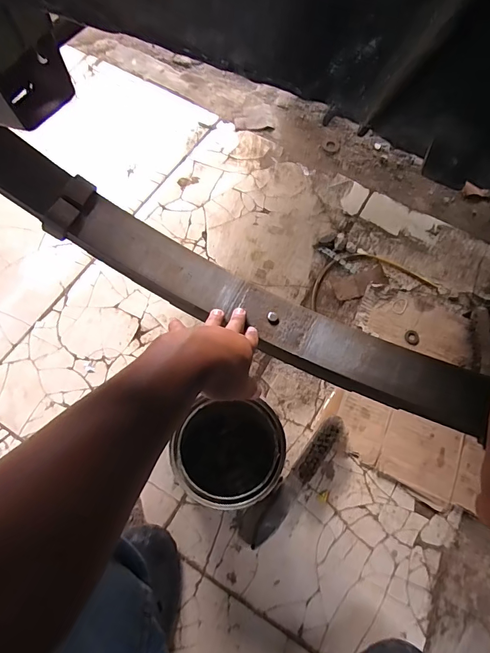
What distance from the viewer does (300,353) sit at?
0.462 meters

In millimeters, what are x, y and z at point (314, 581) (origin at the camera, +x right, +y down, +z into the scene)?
(103, 378, 582)

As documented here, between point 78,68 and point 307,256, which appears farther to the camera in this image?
point 78,68

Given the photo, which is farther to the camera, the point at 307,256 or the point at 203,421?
the point at 307,256

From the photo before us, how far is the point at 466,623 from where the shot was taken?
1.900ft

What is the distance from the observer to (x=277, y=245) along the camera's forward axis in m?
0.813

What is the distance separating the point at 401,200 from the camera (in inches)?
34.04

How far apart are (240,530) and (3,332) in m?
0.541

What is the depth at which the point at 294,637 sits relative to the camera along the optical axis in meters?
0.552

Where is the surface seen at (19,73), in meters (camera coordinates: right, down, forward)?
(-0.185, -0.208, 0.322)

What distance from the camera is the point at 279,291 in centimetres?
77.6

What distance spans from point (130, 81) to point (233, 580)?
1.101 meters

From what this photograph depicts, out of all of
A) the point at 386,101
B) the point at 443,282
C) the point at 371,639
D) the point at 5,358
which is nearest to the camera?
the point at 386,101

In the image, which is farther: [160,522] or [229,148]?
[229,148]

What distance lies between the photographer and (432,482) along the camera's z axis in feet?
2.149

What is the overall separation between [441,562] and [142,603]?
53.3cm

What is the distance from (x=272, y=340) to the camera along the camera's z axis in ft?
1.527

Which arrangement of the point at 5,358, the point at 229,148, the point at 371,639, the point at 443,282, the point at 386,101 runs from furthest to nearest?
the point at 229,148 → the point at 443,282 → the point at 5,358 → the point at 371,639 → the point at 386,101

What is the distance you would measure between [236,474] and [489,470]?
368 mm

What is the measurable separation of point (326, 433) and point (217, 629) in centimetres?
31.4

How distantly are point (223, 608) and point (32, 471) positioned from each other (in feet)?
1.592

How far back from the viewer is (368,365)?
17.83 inches

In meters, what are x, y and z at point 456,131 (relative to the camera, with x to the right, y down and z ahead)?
(0.091, -0.083, 0.168)
